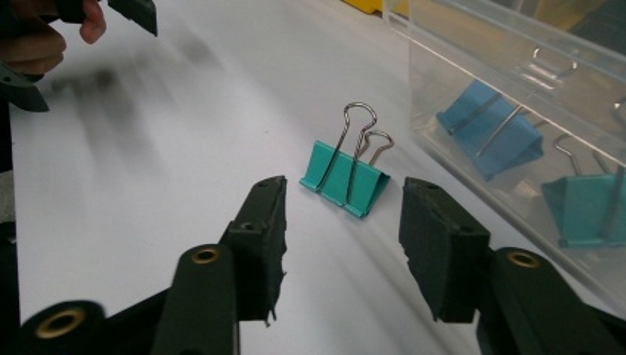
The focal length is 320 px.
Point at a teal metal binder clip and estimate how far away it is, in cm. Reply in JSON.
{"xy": [349, 181], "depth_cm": 16.8}
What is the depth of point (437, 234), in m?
0.07
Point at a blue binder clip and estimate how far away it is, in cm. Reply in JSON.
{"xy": [498, 138], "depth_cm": 13.9}
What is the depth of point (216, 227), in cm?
18.4
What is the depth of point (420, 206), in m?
0.09
